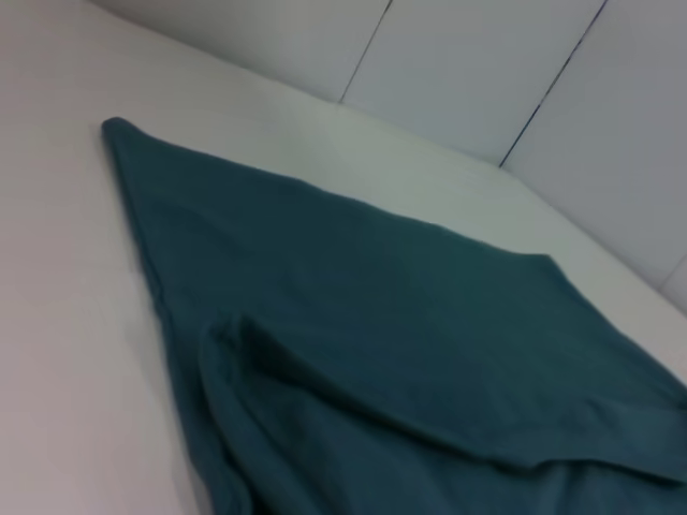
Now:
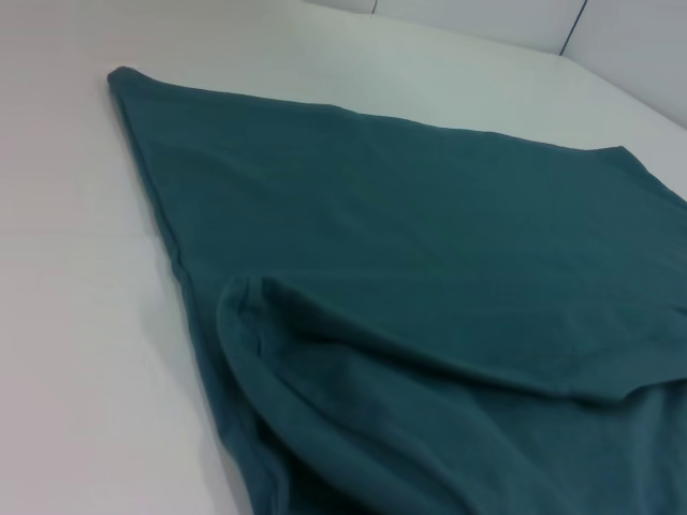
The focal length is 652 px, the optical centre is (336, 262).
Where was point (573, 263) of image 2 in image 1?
[499, 348]
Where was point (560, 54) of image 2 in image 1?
[500, 166]
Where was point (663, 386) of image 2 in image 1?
[567, 463]
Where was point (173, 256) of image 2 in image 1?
[155, 293]
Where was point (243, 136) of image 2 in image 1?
[220, 196]
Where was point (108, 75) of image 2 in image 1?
[103, 123]
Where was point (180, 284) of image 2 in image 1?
[160, 318]
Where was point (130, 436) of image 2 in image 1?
[110, 444]
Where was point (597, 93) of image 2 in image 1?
[529, 205]
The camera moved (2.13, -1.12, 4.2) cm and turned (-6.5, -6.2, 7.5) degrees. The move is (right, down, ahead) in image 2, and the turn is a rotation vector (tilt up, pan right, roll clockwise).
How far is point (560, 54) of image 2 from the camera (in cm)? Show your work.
In image 1: (500, 166)
Lens distortion: small
Corrected for the turn = (500, 166) rotated by (6.5, 6.2, -7.5) degrees = (563, 57)
Disparity in x = 563 - 560 = 3 px, too small to triangulate
Estimated depth ≈ 113.3 cm
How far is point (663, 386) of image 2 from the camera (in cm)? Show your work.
In image 1: (567, 463)
Lens distortion: small
Corrected for the turn = (567, 463) rotated by (6.5, 6.2, -7.5) degrees = (663, 355)
Disparity in y = 355 - 386 = -31 px
Pixels from centre = 355 - 262 = 93 px
Depth = (focal length * move down - pixels from centre * move ahead) / disparity = (652 * (-1.12) - 93 * 4.2) / (-31) = (-730.24 - 390.6) / (-31) = -1120.84 / (-31) = 36.2 cm
